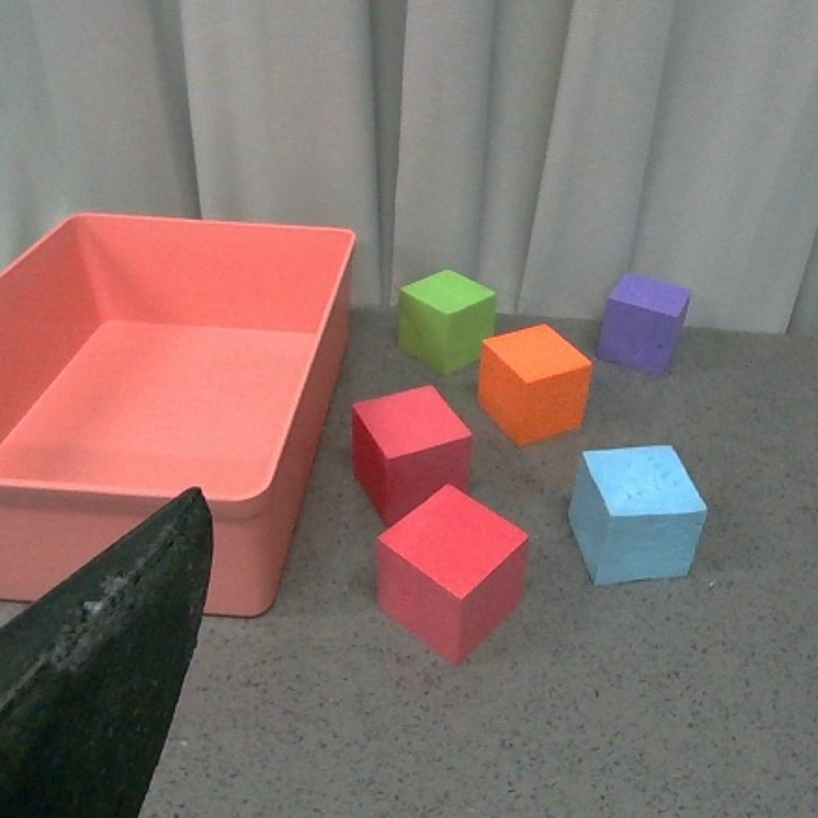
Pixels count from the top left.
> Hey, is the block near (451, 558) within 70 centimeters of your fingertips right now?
Yes.
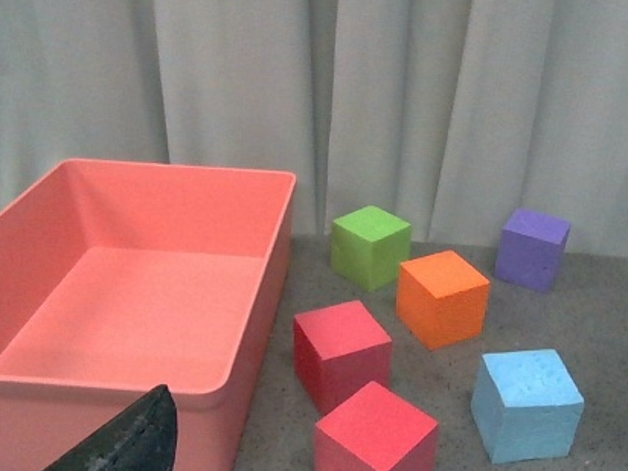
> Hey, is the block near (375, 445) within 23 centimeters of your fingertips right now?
No.
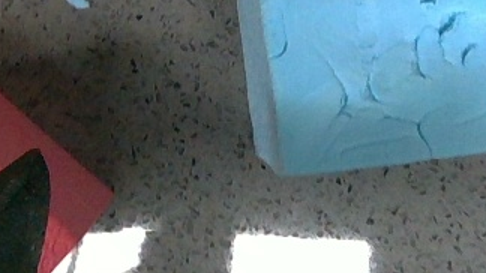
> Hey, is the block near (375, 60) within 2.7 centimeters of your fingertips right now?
No.
